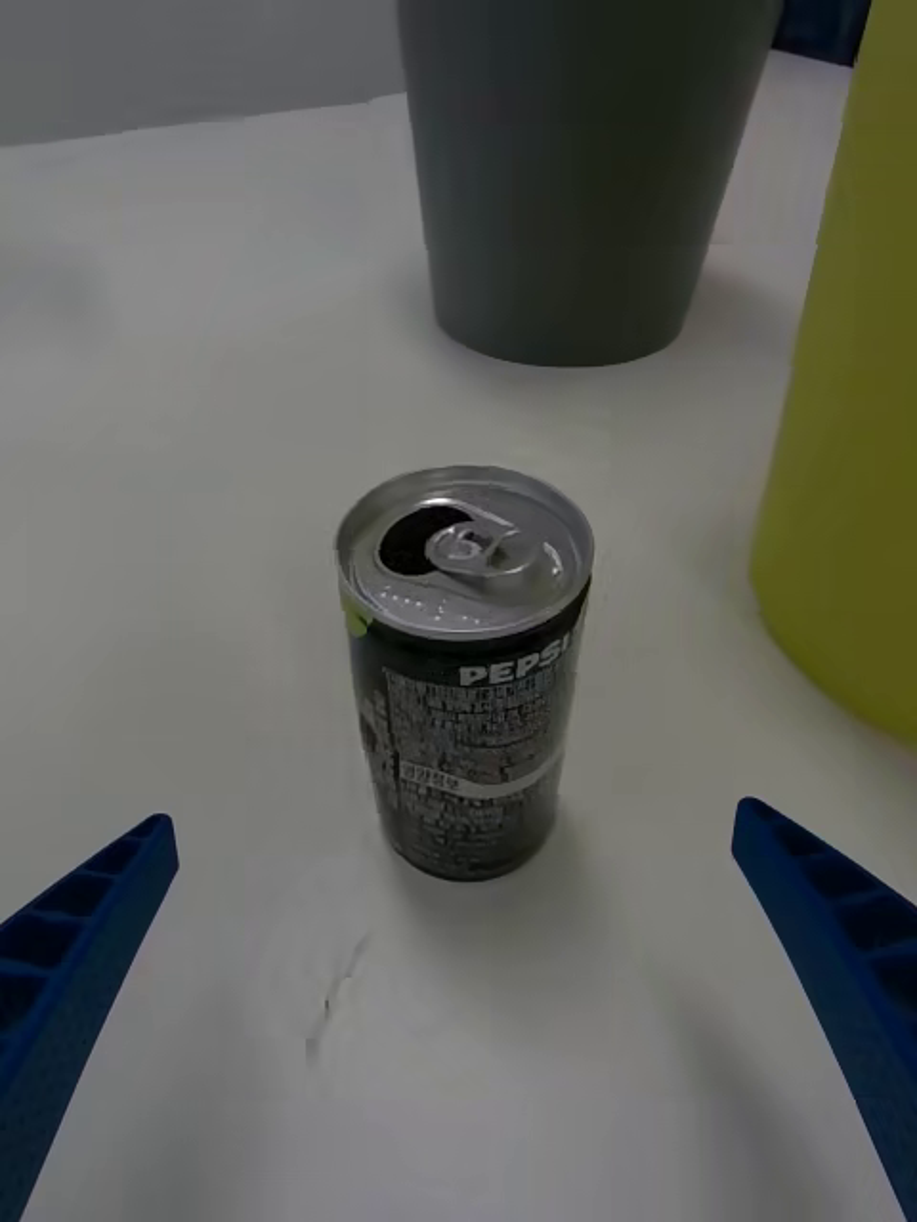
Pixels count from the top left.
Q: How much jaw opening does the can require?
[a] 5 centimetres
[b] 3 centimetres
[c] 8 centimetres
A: [a] 5 centimetres
